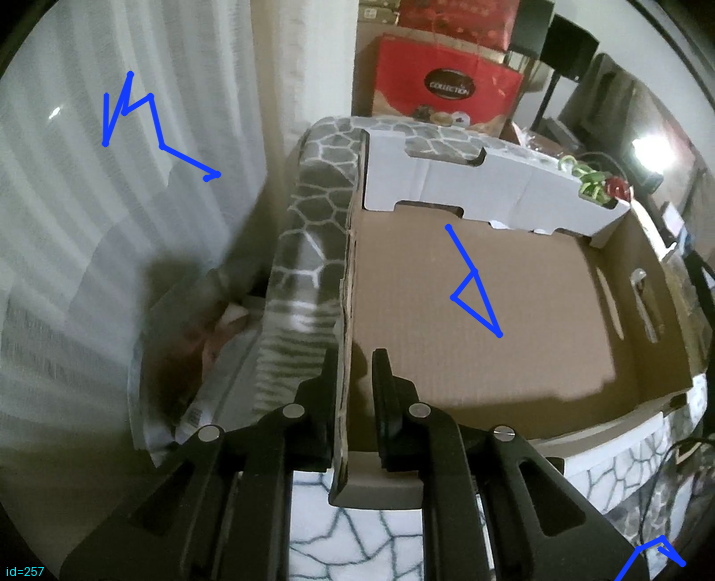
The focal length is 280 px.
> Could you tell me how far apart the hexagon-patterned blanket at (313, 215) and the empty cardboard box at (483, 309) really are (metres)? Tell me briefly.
0.132 meters or so.
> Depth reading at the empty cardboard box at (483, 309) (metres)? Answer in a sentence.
I'd say 0.156 meters.
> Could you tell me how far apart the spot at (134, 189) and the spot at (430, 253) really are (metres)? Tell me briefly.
Estimated: 0.279 meters.
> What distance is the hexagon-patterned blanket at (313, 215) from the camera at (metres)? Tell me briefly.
Around 0.194 meters.
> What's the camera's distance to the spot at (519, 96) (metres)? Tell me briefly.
Maybe 0.764 meters.
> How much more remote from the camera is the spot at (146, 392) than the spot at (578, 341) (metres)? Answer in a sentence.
The gap is 0.132 meters.
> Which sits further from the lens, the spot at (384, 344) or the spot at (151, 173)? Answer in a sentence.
The spot at (151, 173) lies farther out.
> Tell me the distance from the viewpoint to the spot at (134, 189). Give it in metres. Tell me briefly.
Depth: 0.196 meters.
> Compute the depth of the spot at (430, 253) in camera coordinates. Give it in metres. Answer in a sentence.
It's about 0.174 meters away.
